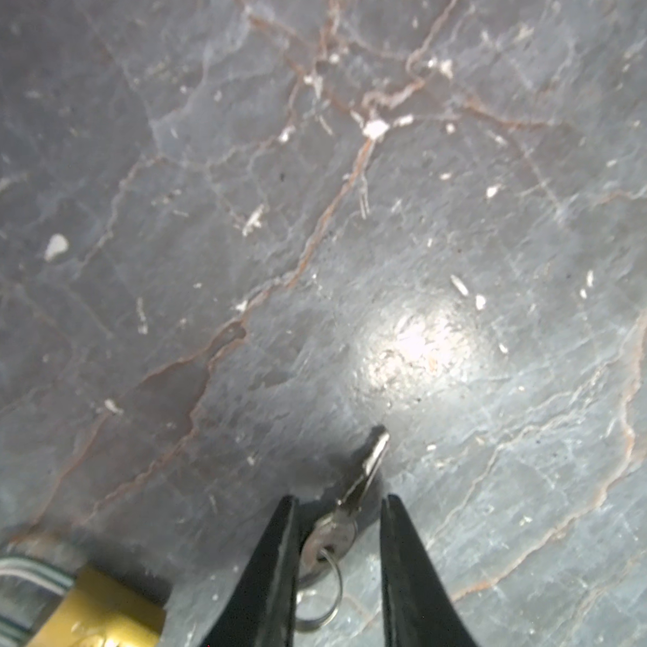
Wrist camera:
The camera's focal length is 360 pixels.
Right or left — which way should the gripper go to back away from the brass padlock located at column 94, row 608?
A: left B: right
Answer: B
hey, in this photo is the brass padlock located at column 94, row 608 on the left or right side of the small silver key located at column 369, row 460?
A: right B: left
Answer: B
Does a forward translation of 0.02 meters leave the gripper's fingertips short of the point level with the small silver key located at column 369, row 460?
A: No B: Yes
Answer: A
